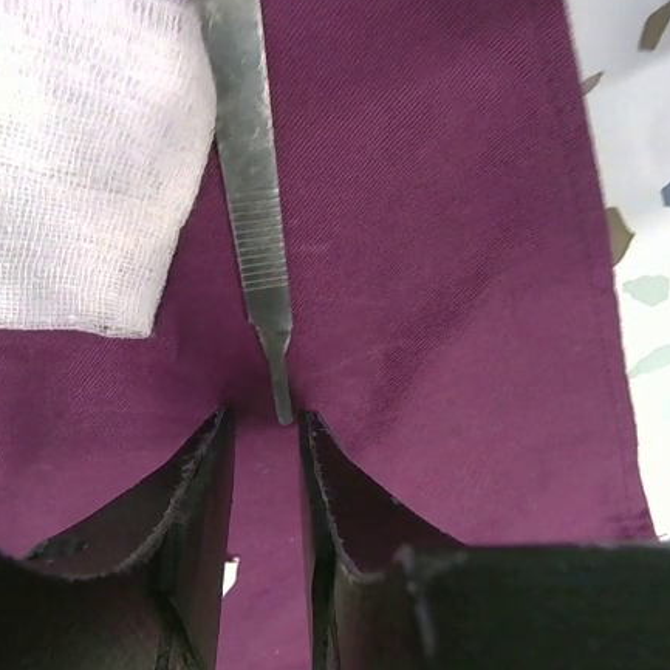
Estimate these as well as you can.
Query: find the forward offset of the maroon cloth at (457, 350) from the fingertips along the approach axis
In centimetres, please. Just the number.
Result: 1.3
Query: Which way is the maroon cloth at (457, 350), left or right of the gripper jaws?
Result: right
